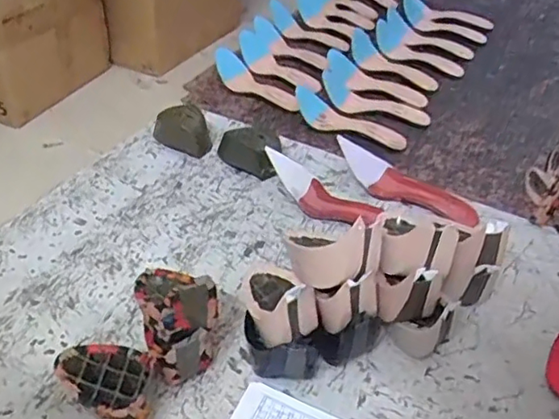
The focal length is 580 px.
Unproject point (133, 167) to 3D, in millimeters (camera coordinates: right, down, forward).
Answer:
(-247, -71, 971)

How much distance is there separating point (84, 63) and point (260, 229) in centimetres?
55.7

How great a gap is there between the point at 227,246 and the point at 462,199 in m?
0.384

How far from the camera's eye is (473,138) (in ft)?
3.795

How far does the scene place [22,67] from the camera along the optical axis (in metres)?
1.006

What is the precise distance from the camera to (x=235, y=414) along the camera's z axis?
623 millimetres

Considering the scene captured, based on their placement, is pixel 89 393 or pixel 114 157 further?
pixel 114 157

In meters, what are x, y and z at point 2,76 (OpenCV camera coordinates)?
(-0.481, -0.230, 0.985)

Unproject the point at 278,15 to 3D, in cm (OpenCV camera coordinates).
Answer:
(-0.3, -47.5, 144.5)

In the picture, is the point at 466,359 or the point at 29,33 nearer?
the point at 466,359

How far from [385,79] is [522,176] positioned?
38.3cm

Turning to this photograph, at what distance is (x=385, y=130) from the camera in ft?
3.630

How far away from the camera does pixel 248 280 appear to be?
694 mm

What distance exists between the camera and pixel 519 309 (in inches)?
31.21

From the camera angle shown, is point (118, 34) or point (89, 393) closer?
point (89, 393)

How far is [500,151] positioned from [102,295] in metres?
0.779

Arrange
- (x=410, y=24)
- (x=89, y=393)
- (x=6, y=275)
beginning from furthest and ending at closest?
1. (x=410, y=24)
2. (x=6, y=275)
3. (x=89, y=393)

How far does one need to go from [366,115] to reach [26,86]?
0.632 meters

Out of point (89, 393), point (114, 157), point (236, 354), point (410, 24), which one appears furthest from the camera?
point (410, 24)

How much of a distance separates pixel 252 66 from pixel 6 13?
497mm

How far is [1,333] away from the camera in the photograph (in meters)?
0.687

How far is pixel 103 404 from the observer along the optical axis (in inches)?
22.84

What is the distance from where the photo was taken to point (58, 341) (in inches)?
27.02
